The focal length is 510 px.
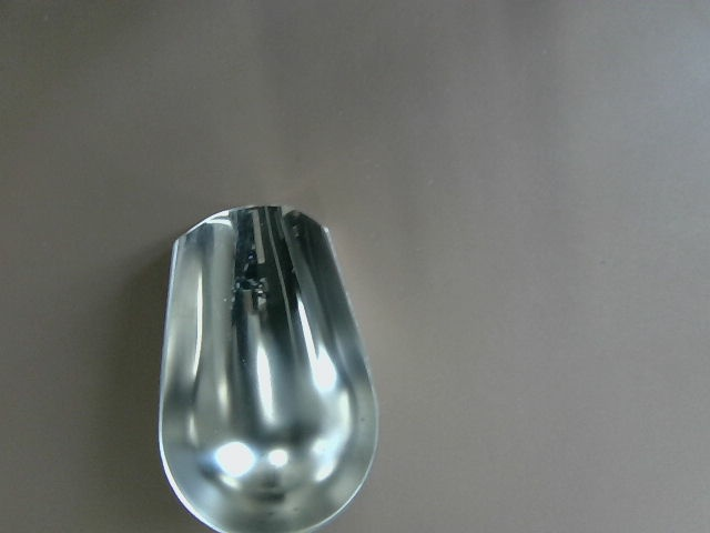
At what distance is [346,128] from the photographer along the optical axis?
245mm

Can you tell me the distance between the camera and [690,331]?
0.276m

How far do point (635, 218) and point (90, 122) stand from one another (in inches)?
10.64

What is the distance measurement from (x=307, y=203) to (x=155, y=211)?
0.072 m

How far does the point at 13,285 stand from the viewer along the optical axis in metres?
0.245

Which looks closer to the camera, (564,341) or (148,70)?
(148,70)

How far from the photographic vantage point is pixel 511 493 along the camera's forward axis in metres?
0.282

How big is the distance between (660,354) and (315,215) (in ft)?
0.655

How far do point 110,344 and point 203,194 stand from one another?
8.7cm

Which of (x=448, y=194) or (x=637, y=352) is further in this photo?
(x=637, y=352)

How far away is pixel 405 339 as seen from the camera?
26.3cm

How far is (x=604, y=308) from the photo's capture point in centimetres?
27.0

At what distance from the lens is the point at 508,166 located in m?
0.254

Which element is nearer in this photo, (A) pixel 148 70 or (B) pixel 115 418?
(A) pixel 148 70

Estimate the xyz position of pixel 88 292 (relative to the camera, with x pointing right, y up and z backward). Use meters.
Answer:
(-0.129, -0.013, -0.247)

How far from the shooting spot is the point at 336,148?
24.6 centimetres

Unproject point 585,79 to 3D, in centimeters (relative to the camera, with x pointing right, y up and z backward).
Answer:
(11.2, 9.1, -25.1)

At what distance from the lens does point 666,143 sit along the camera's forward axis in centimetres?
25.9

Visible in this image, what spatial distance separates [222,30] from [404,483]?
0.801 ft

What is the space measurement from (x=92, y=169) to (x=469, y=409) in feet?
0.729

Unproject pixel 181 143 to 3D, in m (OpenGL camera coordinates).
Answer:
(-0.082, 0.057, -0.240)
